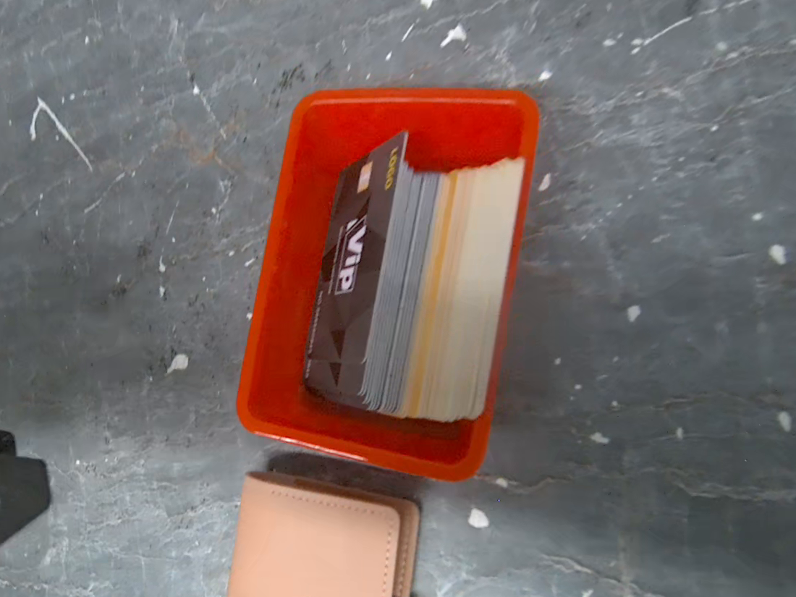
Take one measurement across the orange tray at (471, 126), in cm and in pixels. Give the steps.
Physical size: about 13.3 cm
Opposite edges: (356, 459), (418, 89)
Size in the image = sqrt((418 - 356)^2 + (459 - 89)^2) = 375 px
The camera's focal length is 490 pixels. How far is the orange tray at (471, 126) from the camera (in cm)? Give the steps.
Distance = focal length * physical size / size in the image = 490 * 13.3 / 375 = 17.4 cm
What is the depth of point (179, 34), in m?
0.277
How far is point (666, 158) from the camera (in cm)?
19.2
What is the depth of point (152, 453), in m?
0.250
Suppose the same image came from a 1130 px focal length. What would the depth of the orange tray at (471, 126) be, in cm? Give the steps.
Distance = focal length * physical size / size in the image = 1130 * 13.3 / 375 = 40.1 cm
